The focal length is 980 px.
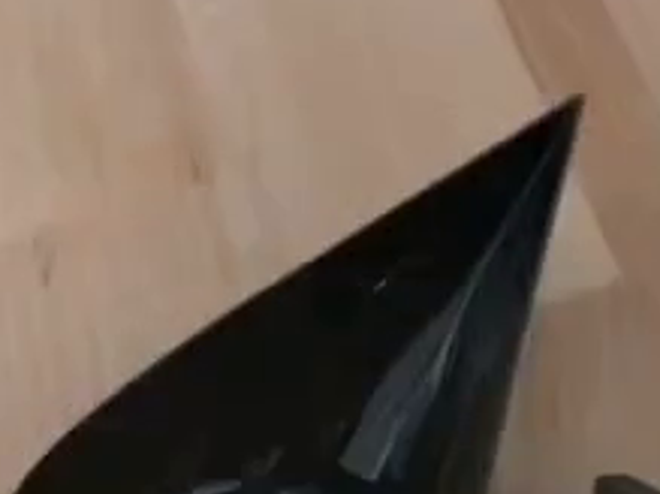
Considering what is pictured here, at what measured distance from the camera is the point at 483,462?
3.70 inches

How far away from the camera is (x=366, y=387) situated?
0.306ft

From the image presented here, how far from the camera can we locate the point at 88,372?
0.125m

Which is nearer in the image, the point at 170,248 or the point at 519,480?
the point at 519,480

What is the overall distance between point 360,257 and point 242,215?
3.7 cm

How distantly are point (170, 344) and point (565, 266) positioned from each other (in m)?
0.050

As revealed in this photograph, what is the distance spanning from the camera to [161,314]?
127mm

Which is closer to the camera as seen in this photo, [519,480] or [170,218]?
[519,480]

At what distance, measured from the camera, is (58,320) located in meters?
0.129

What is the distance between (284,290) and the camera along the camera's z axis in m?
0.099

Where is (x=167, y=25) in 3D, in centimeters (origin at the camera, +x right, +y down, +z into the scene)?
(-2.4, -3.2, 15.0)

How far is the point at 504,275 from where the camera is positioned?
0.096 meters

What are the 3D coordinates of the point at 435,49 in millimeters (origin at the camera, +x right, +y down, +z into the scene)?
(15, -27, 140)

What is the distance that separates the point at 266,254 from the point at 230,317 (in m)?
0.029

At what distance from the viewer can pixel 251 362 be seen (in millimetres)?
98

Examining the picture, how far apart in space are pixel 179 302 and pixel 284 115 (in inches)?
1.20

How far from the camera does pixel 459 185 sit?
98 millimetres

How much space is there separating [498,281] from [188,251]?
5.0 cm

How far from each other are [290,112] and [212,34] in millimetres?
20

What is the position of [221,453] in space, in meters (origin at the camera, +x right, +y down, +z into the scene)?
(-0.011, 0.020, 0.095)
